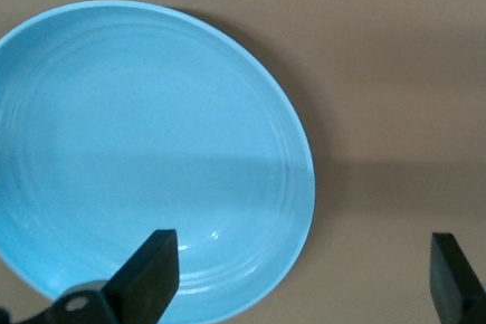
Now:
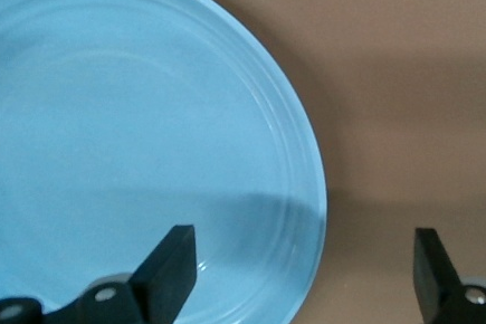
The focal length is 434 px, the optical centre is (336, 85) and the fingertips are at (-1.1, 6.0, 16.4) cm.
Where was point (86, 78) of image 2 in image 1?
[119, 92]
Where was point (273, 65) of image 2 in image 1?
[261, 68]
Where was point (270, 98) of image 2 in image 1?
[262, 91]
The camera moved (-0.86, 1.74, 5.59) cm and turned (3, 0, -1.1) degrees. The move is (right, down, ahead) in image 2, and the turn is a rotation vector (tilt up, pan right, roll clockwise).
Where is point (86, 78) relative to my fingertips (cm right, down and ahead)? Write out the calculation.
In image 1: (119, 92)
Lens distortion: small
Corrected for the turn = (119, 92) rotated by (-3, 0, 1.1) degrees = (118, 111)
Disparity in y = 111 - 78 = 33 px
Pixels from centre = 111 - 85 = 26 px
Depth = (focal length * move down - pixels from centre * move ahead) / disparity = (434 * 1.74 - 26 * 5.59) / 33 = (755.16 - 145.34) / 33 = 609.82 / 33 = 18.5 cm
Right of the camera = (x - centre x) * depth / focal length = (86 - 336) * 18.5 / 434 = -10.7 cm
Down from the camera = (y - centre y) * depth / focal length = (78 - 85) * 18.5 / 434 = -0.3 cm
Offset = (right, down, depth) - fingertips = (-10.7, -0.3, 18.5) - (-1.1, 6.0, 16.4) = (-9.6, -6.3, 2.1) cm
Is that point where the fingertips would close? no
